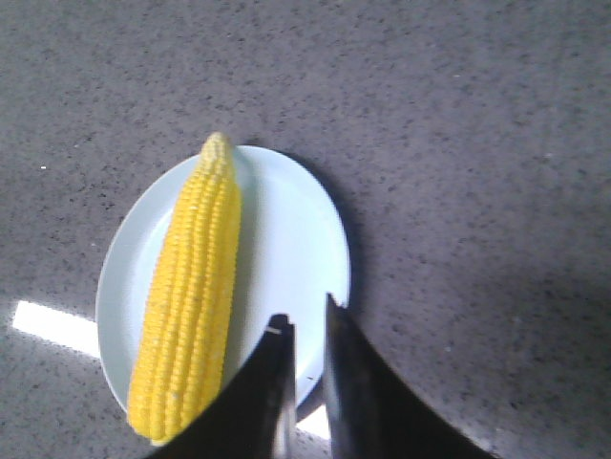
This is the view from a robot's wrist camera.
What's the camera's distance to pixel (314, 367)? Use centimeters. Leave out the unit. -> 25.2
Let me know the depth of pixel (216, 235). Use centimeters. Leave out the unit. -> 27.6
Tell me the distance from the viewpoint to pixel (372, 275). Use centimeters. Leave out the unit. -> 26.9
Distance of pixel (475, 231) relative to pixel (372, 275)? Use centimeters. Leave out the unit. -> 6.1
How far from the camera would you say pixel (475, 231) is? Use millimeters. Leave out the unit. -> 251
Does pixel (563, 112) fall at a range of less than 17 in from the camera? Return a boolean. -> true
